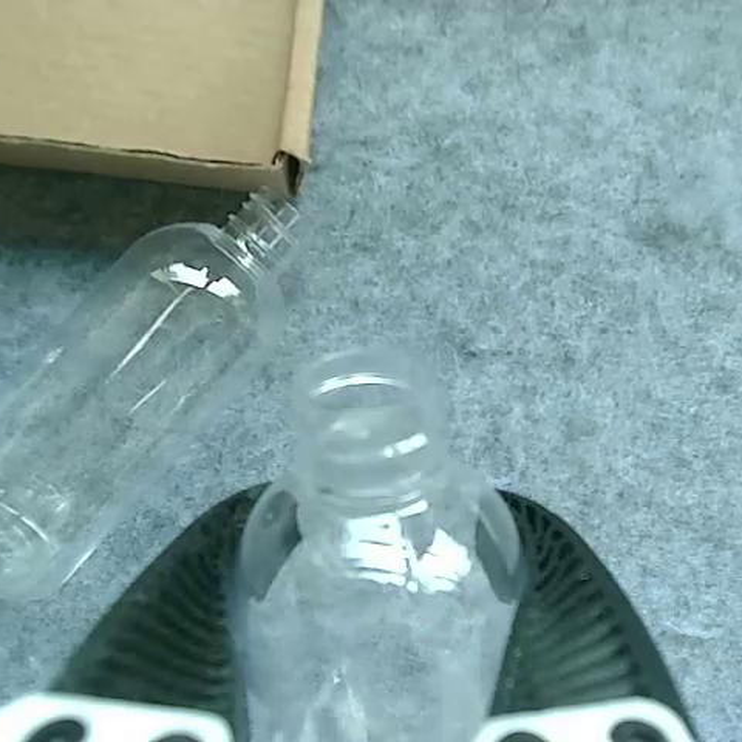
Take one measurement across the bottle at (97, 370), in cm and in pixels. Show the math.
Actual span ≈ 3.9 cm
Endpoints: (55, 333), (167, 433)
Apparent span = √((167 − 55)² + (433 − 333)²) = 150 px
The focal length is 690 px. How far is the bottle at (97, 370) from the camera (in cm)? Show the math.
Depth = focal length × actual span ÷ apparent span = 690 × 3.9 ÷ 150 = 17.9 cm
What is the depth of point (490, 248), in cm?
19.9
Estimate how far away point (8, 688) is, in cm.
18.8
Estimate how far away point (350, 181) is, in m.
0.19
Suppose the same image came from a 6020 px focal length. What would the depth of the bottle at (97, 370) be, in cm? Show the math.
Depth = focal length × actual span ÷ apparent span = 6020 × 3.9 ÷ 150 = 156.5 cm
